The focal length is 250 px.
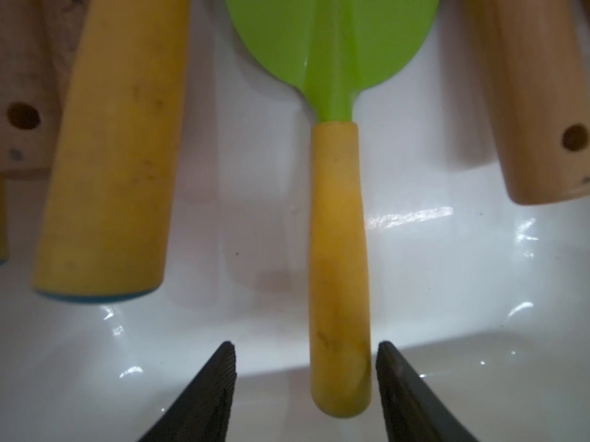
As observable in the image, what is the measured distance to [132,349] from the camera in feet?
0.423

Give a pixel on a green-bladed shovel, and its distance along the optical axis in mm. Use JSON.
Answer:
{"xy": [338, 248], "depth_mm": 83}

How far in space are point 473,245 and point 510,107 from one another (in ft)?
0.191

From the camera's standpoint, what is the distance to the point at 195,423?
2.58 inches

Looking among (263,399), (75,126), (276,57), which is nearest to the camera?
(75,126)

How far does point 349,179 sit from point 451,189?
0.162 feet

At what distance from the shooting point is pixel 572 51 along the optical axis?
63mm

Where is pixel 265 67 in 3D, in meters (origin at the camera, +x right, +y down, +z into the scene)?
(-0.010, -0.049, 0.083)

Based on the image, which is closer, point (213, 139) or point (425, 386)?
point (425, 386)

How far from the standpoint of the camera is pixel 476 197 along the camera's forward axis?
0.100 m

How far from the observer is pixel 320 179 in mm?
85

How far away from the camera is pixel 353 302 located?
0.273ft

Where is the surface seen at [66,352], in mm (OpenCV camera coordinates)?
(-101, 54, 114)

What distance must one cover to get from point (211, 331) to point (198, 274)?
3.0cm

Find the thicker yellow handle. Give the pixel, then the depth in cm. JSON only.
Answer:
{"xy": [111, 172], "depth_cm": 5.8}

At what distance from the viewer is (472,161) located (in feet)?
0.315

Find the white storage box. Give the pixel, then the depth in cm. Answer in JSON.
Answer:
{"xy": [486, 276], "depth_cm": 11.0}

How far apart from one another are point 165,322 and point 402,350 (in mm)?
119

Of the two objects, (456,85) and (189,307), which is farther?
(189,307)

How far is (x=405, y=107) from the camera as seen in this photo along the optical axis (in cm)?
9.2
